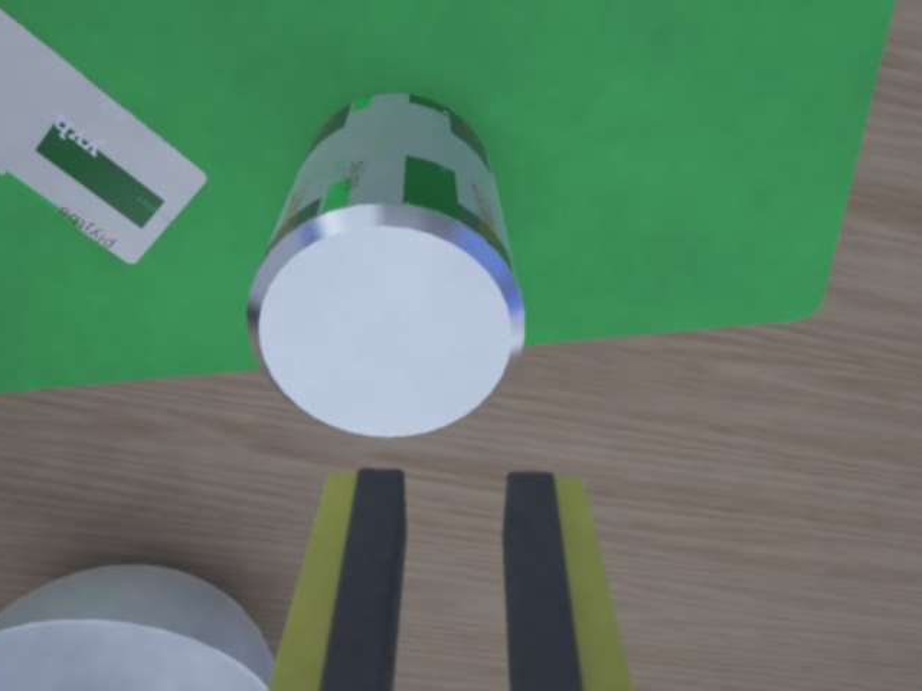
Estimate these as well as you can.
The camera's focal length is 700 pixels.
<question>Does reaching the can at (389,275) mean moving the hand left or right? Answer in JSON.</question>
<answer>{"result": "left"}</answer>
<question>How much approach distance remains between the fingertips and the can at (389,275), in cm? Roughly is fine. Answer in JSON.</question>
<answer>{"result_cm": 9}</answer>
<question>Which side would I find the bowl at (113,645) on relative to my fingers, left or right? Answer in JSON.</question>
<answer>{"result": "left"}</answer>
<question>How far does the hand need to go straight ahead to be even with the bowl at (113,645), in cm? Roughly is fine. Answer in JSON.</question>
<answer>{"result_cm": 17}</answer>
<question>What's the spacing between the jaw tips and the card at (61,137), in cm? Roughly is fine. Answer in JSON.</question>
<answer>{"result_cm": 24}</answer>
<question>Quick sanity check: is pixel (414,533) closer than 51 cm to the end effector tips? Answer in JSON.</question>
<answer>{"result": true}</answer>
